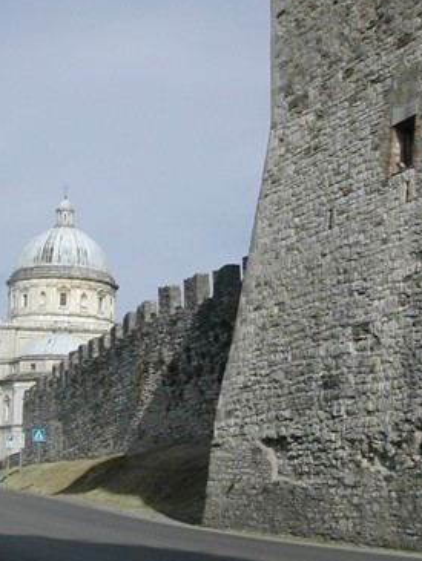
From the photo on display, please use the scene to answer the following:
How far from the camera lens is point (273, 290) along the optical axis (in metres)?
19.3

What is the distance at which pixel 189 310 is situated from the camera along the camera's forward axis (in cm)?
3194

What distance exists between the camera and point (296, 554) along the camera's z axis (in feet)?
44.3

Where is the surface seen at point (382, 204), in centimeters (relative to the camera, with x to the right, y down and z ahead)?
(260, -115, 1679)

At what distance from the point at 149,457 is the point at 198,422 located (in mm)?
1645

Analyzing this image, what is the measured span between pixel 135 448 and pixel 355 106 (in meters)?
19.8

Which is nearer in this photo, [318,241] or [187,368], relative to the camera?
[318,241]

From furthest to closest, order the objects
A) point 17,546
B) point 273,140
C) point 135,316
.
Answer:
point 135,316
point 273,140
point 17,546

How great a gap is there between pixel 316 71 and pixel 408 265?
4.83m

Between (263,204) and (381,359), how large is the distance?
505cm

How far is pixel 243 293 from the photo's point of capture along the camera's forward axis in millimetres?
20358

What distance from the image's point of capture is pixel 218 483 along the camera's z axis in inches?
778

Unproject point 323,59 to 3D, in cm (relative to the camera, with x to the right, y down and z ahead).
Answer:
(194, -383, 1899)

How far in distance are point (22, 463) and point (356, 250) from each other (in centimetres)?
3952

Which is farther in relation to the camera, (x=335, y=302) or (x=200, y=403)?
(x=200, y=403)

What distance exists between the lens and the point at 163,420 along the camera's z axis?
109ft

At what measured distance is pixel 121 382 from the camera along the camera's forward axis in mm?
37575

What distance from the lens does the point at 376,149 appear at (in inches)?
675

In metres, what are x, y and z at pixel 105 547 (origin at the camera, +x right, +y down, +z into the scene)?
(-1.28, 3.20, 13.56)

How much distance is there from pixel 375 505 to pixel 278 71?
332 inches

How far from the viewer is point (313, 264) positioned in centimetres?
1829

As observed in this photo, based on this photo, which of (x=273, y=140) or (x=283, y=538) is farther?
(x=273, y=140)

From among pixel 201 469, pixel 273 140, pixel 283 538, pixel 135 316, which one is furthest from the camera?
pixel 135 316
